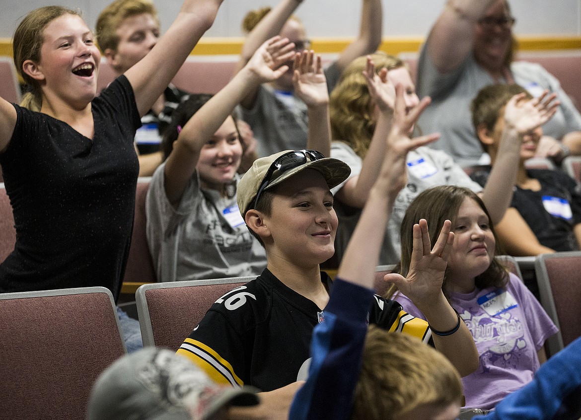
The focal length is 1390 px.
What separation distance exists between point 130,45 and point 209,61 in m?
1.64

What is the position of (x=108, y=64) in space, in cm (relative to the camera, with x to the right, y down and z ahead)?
(-89, -71, 673)

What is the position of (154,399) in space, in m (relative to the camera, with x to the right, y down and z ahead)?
(-0.16, 0.23, 1.66)

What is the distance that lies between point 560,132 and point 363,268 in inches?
208

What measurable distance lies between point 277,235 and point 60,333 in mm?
531

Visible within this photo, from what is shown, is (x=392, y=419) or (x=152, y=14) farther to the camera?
(x=152, y=14)

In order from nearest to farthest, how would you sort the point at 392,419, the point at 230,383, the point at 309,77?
the point at 392,419 → the point at 230,383 → the point at 309,77

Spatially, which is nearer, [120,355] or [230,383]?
[230,383]

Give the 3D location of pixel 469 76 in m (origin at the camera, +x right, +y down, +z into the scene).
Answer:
(0.88, -0.66, 6.82)

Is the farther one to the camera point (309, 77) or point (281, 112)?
point (281, 112)

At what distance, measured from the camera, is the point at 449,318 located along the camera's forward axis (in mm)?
2861

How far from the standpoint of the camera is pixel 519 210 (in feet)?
17.5

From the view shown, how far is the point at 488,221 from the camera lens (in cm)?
386

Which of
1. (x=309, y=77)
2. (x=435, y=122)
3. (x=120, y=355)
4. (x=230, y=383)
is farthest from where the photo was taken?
(x=435, y=122)

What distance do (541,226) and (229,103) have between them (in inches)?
63.4

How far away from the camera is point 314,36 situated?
8352 mm

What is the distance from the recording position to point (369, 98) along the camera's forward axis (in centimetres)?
510

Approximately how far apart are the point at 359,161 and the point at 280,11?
0.73 m

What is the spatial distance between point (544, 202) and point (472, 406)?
81.5 inches

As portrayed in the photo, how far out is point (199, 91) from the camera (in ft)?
23.0

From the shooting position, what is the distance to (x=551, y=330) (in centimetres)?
389

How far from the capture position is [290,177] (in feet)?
9.89

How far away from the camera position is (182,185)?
4.42 meters
